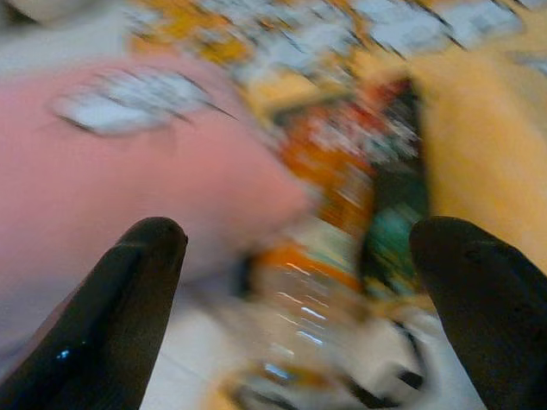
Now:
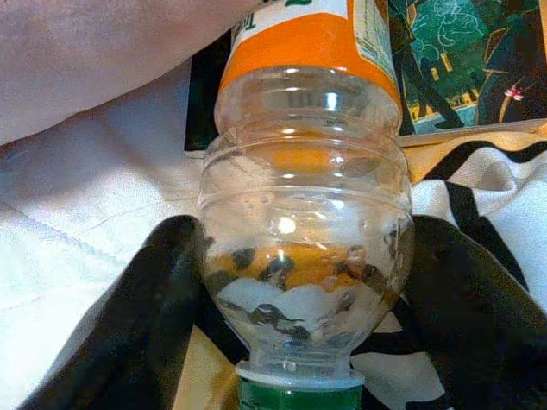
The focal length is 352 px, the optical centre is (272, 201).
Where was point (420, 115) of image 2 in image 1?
[372, 285]
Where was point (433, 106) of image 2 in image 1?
[379, 280]
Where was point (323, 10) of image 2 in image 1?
[306, 244]
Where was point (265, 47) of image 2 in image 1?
[281, 259]
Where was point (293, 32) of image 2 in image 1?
[293, 254]
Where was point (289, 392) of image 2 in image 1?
out of view
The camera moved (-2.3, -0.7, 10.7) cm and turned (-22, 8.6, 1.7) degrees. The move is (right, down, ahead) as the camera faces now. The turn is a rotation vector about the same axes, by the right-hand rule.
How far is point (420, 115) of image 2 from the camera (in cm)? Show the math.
In image 1: (372, 285)
Lens distortion: small
Corrected for the turn = (372, 285) rotated by (22, -8.6, -1.7) degrees = (316, 145)
Disparity in x = 316 - 420 = -104 px
Pixels from centre = 316 - 272 = 44 px
Depth = (focal length × move right - pixels from centre × move ahead) / disparity = (352 × (-2.3) - 44 × 10.7) / (-104) = (-809.6 - 470.8) / (-104) = -1280.4 / (-104) = 12.3 cm
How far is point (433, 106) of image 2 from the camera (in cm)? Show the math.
In image 1: (379, 280)
Lens distortion: small
Corrected for the turn = (379, 280) rotated by (22, -8.6, -1.7) degrees = (322, 140)
Disparity in x = 322 - 433 = -111 px
Pixels from centre = 322 - 272 = 50 px
Depth = (focal length × move right - pixels from centre × move ahead) / disparity = (352 × (-2.3) - 50 × 10.7) / (-111) = (-809.6 - 535) / (-111) = -1344.6 / (-111) = 12.1 cm
